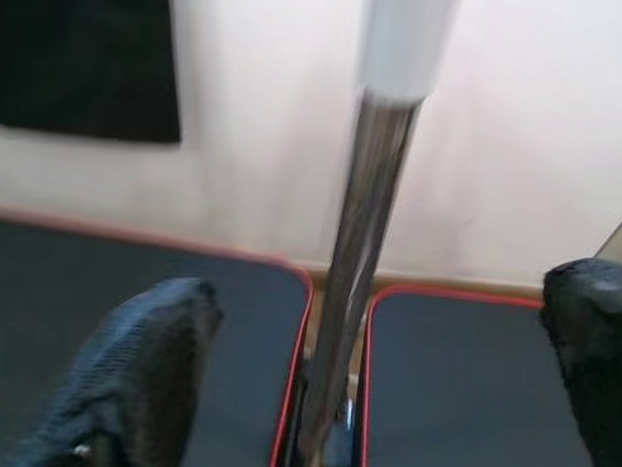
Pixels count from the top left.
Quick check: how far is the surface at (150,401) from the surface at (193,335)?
0.7 inches

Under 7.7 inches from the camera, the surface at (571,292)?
yes

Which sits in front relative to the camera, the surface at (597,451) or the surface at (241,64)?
the surface at (597,451)

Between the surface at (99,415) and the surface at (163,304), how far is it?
0.9 inches

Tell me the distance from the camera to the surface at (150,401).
2.9 inches

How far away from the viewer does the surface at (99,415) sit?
2.5 inches

